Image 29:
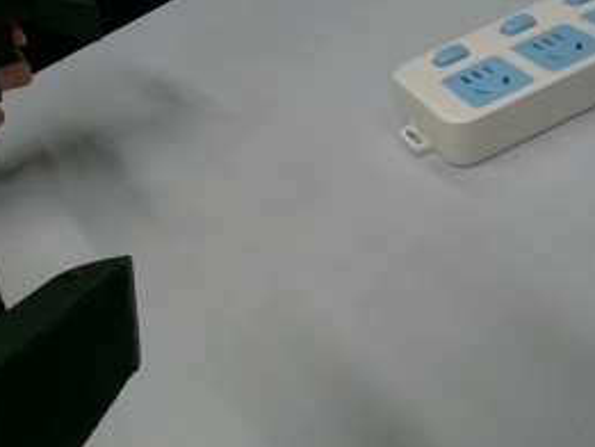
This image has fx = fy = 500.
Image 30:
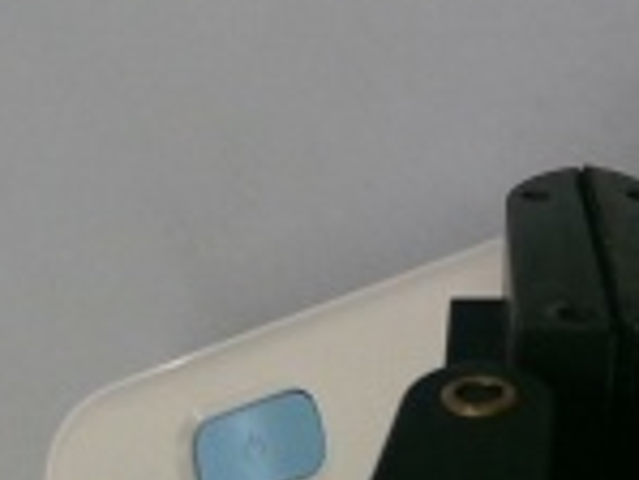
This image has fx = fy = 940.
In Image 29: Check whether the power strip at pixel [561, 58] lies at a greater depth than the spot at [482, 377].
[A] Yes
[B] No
A
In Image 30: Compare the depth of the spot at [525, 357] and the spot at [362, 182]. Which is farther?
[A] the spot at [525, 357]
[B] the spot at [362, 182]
B
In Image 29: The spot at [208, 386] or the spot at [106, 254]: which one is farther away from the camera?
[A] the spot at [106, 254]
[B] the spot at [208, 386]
A
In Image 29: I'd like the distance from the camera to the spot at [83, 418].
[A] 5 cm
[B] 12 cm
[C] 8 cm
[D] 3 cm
C
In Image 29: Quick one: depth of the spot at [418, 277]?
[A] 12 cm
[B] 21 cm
B
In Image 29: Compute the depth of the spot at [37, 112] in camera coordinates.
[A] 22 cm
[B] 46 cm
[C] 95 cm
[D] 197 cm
B
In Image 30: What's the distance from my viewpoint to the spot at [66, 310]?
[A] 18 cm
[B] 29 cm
A
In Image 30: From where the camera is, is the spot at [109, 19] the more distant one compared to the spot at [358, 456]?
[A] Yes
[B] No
A
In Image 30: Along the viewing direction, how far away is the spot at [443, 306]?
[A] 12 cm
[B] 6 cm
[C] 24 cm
A
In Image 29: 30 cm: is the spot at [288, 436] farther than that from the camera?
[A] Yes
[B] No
B
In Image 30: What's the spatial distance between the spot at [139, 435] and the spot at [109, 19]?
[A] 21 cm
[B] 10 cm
B
